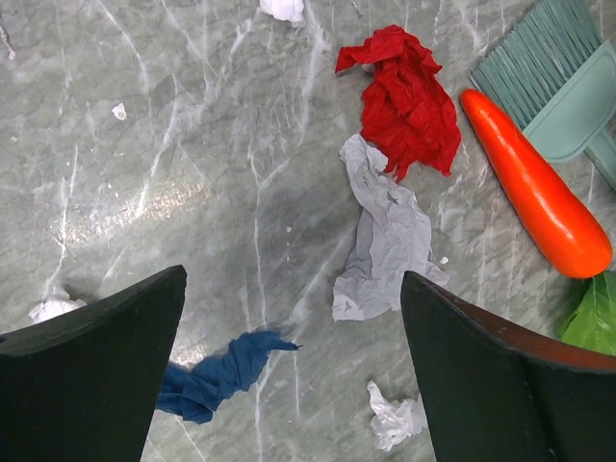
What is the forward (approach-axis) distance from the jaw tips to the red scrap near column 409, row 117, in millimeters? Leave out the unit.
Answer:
139
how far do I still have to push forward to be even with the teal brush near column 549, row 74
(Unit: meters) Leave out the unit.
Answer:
0.220
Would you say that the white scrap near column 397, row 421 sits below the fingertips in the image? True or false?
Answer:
True.
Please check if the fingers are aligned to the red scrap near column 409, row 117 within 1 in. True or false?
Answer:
False.
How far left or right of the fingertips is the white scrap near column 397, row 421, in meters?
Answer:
right: 0.072
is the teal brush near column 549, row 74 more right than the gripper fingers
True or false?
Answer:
True.
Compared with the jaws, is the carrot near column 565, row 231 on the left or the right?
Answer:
right
